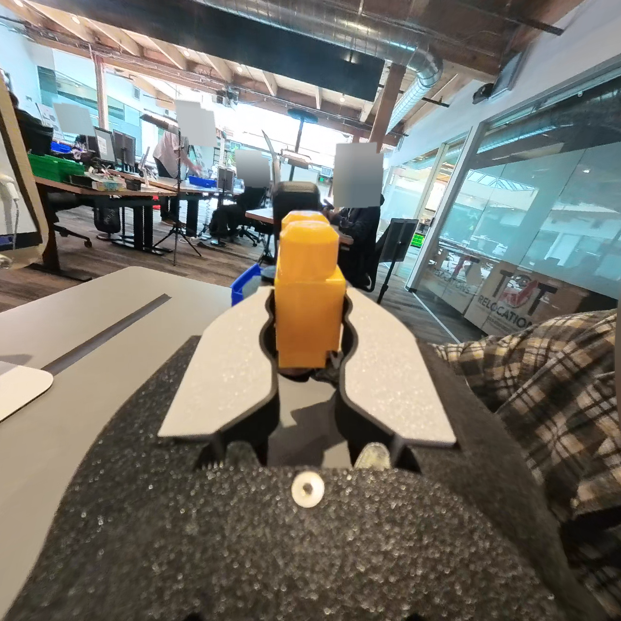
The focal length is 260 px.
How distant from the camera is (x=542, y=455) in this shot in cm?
32.5

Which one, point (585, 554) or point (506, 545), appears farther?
point (585, 554)

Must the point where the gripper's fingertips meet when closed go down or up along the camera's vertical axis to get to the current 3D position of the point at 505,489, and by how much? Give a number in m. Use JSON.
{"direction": "down", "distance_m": 0.047}

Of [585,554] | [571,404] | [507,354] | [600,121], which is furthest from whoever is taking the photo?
[600,121]

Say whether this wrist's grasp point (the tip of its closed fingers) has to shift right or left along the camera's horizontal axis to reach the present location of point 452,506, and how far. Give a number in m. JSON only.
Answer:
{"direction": "right", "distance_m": 0.027}

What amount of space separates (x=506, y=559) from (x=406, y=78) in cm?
598.1

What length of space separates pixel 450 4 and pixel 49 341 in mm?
4528

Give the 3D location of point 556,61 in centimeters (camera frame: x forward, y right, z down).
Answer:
(233.1, 219.8, -222.6)

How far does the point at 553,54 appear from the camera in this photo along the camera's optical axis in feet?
7.83

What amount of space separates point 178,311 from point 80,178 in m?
1.97

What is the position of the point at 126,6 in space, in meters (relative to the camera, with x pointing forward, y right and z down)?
(3.323, -2.341, -3.876)

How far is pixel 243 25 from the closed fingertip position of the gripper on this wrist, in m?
4.72

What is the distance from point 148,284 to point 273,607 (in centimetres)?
74.8

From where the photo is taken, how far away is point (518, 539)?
0.05 m

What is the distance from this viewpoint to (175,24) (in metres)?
3.33

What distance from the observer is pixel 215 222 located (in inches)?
173.68

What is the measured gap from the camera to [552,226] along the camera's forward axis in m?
2.15

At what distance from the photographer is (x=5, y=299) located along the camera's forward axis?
5.376 feet

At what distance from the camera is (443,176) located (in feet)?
14.53

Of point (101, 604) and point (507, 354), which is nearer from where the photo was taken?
point (101, 604)

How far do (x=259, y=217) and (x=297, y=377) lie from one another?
1.69m

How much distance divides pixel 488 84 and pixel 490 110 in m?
0.32

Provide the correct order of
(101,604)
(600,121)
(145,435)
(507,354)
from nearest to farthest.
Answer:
1. (101,604)
2. (145,435)
3. (507,354)
4. (600,121)

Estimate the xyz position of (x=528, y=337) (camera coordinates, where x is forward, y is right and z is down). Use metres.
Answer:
(0.389, 0.325, 0.041)

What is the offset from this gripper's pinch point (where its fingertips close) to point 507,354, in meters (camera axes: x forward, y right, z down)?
(0.245, 0.295, 0.076)

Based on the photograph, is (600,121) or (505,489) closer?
(505,489)

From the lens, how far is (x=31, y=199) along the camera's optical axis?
30.5 cm
